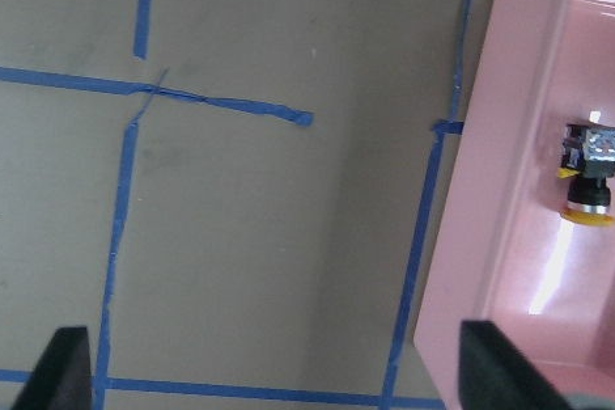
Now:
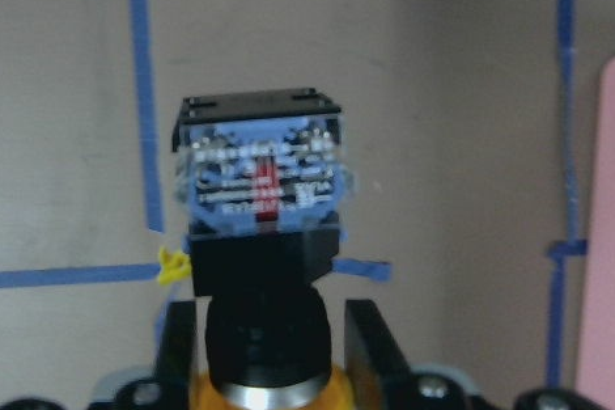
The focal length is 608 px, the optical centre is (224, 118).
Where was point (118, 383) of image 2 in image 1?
[89, 172]
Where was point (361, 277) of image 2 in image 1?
[289, 121]
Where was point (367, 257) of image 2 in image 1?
[295, 106]
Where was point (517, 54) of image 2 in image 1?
out of view
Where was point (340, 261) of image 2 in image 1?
[275, 106]
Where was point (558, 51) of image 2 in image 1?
out of view
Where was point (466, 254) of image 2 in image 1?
[372, 120]
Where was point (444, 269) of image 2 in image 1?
[354, 128]
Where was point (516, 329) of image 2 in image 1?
[400, 186]
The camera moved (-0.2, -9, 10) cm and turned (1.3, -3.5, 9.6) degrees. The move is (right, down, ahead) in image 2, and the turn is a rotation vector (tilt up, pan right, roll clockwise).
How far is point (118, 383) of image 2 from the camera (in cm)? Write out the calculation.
In image 1: (89, 172)
Lens distortion: small
Without the rotation = (89, 172) rotated by (-1.3, 3.5, -9.6) degrees = (139, 204)
Parallax in y = 204 - 383 = -179 px
Pixels from centre = 204 - 118 = 86 px
Depth = (focal length × move down - pixels from centre × move ahead) / parallax = (608 × (-9) - 86 × 10) / (-179) = (-5472 - 860) / (-179) = -6332 / (-179) = 35.4 cm
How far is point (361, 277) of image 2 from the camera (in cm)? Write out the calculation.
In image 1: (289, 121)
Lens distortion: small
Without the rotation = (289, 121) rotated by (-1.3, 3.5, -9.6) degrees = (327, 121)
Parallax in y = 121 - 277 = -156 px
Pixels from centre = 121 - 118 = 3 px
Depth = (focal length × move down - pixels from centre × move ahead) / parallax = (608 × (-9) - 3 × 10) / (-156) = (-5472 - 30) / (-156) = -5502 / (-156) = 35.3 cm
